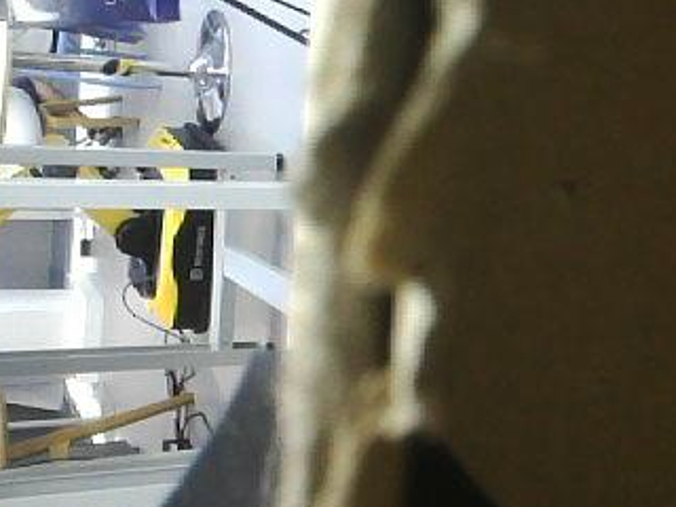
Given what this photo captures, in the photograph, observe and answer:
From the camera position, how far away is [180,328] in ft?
11.454

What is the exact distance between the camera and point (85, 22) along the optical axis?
7.097ft

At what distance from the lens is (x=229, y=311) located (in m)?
3.208

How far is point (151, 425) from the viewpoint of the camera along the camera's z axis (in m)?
3.935

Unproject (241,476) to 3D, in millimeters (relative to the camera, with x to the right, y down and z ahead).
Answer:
(-8, 19, 90)

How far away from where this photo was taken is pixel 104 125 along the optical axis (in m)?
4.531

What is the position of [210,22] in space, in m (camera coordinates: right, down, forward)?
(-0.440, -0.797, 3.529)

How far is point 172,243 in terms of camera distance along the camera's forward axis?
11.208ft

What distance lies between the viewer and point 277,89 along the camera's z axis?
120.48 inches

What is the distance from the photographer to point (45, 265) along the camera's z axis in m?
5.565

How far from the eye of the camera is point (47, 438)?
3595mm
